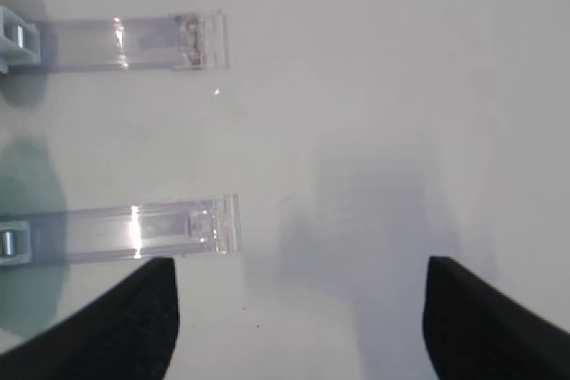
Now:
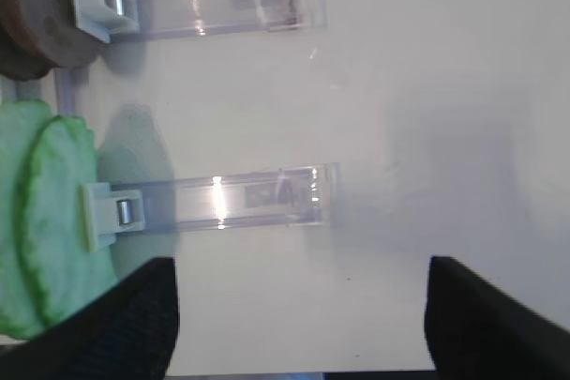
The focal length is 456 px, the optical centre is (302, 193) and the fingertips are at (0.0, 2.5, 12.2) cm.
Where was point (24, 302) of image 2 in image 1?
out of view
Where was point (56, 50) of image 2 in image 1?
out of view
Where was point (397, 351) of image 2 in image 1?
[301, 377]
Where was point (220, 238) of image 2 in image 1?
[113, 271]
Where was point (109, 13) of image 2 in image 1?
[9, 45]
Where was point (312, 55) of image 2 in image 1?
[214, 94]
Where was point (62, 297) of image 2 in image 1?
out of view
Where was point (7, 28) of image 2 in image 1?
out of view
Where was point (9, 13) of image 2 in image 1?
out of view
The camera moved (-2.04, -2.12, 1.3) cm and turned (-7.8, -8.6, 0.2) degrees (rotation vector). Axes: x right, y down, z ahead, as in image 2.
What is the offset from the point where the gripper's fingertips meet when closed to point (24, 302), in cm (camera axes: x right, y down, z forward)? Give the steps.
In image 1: out of view, so can't triangulate
Depth ≈ 19.9 cm
Right of the camera = (x − centre x) × depth ÷ focal length = (24 − 302) × 19.9 ÷ 456 = -12.1 cm
Down from the camera = (y − centre y) × depth ÷ focal length = (302 − 193) × 19.9 ÷ 456 = 4.8 cm
From the fingertips = (right, down, depth) − fingertips = (-12.1, 4.8, 19.9) − (0.0, 2.5, 12.2) = (-12.1, 2.3, 7.7) cm
Between the fingers? no
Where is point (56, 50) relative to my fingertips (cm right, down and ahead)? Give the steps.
In image 1: out of view, so can't triangulate
Depth ≈ 23.6 cm
Right of the camera ≈ -12.6 cm
Down from the camera ≈ -7.3 cm
From the fingertips = (right, down, depth) − fingertips = (-12.6, -7.3, 23.6) − (0.0, 2.5, 12.2) = (-12.6, -9.8, 11.4) cm
Between the fingers? no
